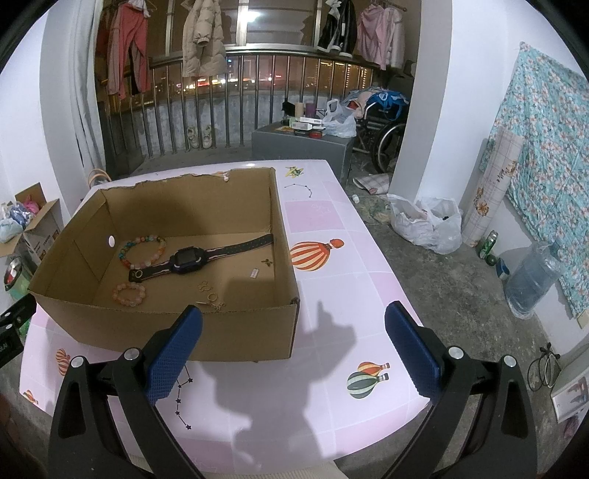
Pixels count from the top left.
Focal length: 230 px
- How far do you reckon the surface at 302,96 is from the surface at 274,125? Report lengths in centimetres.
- 93.3 centimetres
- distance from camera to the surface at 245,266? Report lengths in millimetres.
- The camera is 315 millimetres from the surface at 245,266.
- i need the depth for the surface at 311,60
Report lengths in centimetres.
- 161.7 centimetres.
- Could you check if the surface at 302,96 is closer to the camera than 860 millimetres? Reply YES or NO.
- NO
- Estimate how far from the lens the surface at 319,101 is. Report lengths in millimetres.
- Approximately 1938 millimetres.
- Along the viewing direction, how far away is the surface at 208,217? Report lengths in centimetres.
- It's about 34.0 centimetres away.
